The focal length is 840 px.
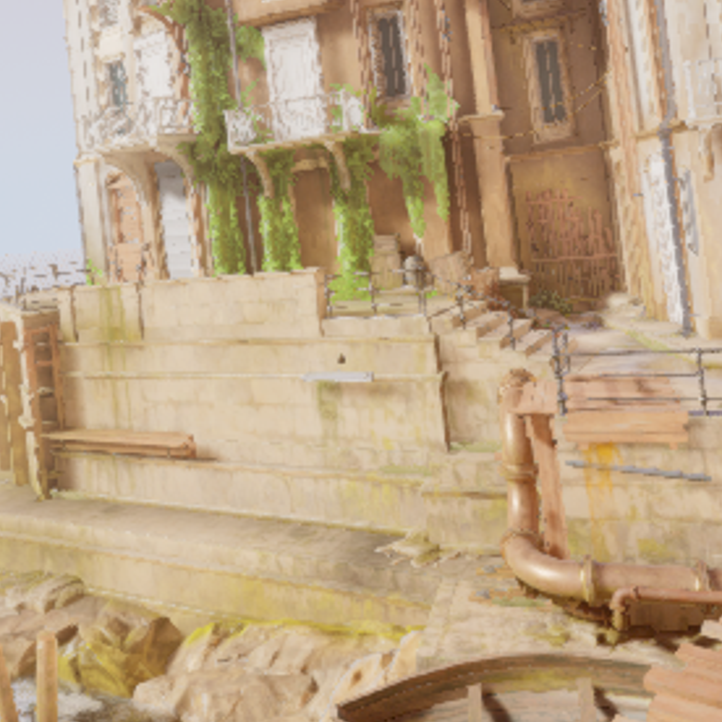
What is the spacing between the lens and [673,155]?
62.0 ft

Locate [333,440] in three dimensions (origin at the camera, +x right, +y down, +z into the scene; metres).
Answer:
(-0.75, 1.65, 19.72)

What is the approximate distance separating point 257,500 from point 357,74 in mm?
12110

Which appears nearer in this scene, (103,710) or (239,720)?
(239,720)

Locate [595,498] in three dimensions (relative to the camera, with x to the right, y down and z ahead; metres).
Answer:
(3.49, 1.95, 14.47)

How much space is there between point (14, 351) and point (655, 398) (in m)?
17.5

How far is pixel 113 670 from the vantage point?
1895 cm

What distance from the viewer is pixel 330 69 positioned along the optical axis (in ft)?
77.6

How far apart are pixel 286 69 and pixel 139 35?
18.5 ft

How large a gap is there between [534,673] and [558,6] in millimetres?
17755

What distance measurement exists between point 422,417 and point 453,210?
740cm

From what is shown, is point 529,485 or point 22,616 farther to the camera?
point 22,616

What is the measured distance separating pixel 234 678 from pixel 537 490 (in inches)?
272

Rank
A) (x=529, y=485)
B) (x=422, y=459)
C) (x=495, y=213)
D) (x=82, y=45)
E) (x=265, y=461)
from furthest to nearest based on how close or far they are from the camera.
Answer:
1. (x=82, y=45)
2. (x=495, y=213)
3. (x=265, y=461)
4. (x=422, y=459)
5. (x=529, y=485)

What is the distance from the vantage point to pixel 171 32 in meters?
23.8

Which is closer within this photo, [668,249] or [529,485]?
[529,485]

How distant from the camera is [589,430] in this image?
14210 mm

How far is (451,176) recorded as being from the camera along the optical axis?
23.5 metres

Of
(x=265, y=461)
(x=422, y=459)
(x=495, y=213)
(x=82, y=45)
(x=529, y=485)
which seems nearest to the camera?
(x=529, y=485)

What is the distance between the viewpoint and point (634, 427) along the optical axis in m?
14.0

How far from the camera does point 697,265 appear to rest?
18960 millimetres

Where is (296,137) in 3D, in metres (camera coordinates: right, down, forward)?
(-1.92, -6.70, 24.17)

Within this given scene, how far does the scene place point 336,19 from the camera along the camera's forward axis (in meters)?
23.3
